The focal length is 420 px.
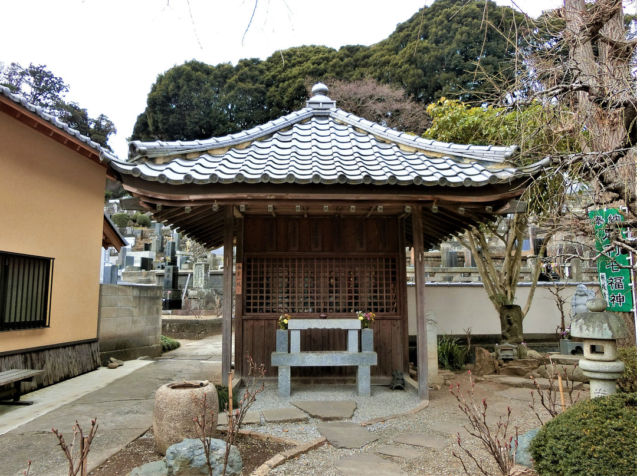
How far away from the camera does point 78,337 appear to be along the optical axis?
9.01 metres

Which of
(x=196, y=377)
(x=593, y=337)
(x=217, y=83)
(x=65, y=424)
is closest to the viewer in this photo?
(x=593, y=337)

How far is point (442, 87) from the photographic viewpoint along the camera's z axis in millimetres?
27719

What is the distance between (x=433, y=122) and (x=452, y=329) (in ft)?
18.8

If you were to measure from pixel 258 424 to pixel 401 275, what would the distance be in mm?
3725

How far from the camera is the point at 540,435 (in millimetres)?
3477

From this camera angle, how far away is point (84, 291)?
9203mm

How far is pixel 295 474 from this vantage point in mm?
3877

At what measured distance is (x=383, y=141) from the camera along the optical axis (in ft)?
24.9

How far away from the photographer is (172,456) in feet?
12.1

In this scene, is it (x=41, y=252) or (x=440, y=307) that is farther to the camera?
(x=440, y=307)

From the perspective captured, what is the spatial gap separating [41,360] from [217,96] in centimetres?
3177

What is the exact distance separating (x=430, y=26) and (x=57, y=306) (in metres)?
26.8

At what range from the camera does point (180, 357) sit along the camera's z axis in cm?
1198

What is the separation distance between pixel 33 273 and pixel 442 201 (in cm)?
728

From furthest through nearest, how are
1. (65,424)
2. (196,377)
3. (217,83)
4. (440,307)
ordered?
(217,83)
(440,307)
(196,377)
(65,424)

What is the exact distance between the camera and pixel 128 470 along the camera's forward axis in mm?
4000

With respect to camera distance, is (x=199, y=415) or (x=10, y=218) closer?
(x=199, y=415)

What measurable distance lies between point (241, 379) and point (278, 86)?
30.4 meters

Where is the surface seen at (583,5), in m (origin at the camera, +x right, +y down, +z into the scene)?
(3.03, -2.66, 4.82)

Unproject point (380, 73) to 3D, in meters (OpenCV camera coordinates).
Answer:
(4.39, -11.59, 29.77)

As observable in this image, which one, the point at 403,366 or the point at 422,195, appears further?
the point at 403,366

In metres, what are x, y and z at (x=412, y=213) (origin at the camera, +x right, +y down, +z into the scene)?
(1.51, -0.39, 6.75)
